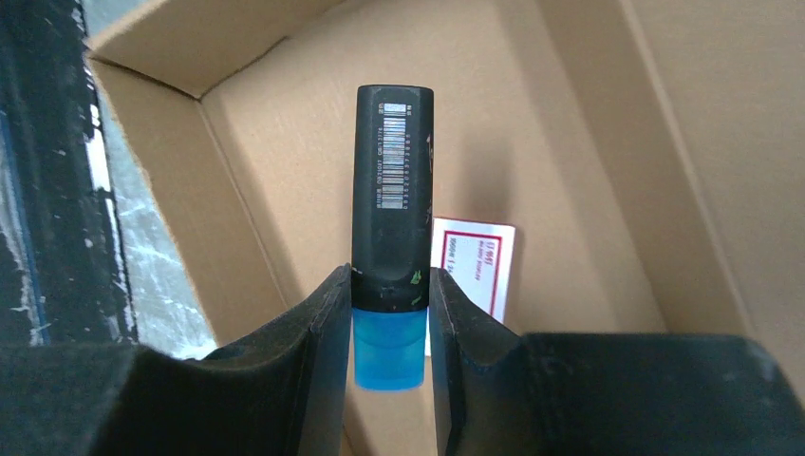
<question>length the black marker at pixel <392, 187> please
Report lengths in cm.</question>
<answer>approx. 10 cm</answer>
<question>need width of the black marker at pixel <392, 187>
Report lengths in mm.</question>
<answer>approx. 25 mm</answer>
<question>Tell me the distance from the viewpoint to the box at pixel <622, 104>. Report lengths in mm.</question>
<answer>approx. 183 mm</answer>
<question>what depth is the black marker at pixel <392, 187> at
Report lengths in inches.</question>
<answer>approx. 5 in</answer>
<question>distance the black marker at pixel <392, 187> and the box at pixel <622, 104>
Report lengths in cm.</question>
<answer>approx. 12 cm</answer>
